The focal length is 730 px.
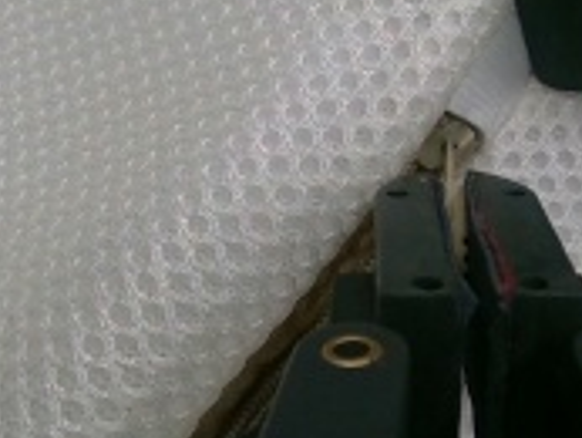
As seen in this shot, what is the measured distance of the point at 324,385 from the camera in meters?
0.066

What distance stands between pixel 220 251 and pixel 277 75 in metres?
0.033

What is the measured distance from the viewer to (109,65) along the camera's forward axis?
14.0 cm

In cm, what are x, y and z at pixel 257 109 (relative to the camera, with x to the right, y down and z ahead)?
(-0.5, -1.8, 12.4)

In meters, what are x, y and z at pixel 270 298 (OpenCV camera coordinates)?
(-0.002, 0.011, 0.105)

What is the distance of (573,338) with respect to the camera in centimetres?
7.3

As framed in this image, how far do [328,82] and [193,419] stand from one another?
0.052 m

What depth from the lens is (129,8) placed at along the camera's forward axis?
14.0 cm

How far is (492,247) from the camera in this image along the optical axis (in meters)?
0.084

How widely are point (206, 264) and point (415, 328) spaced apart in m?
0.040

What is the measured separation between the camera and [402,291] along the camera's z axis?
75 mm

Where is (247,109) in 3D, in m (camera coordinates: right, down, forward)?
(-0.007, -0.019, 0.128)

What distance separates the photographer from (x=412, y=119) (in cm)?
10.1

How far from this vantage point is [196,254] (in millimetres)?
110

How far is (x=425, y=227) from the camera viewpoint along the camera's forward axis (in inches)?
3.42

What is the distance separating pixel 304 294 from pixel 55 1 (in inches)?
3.59
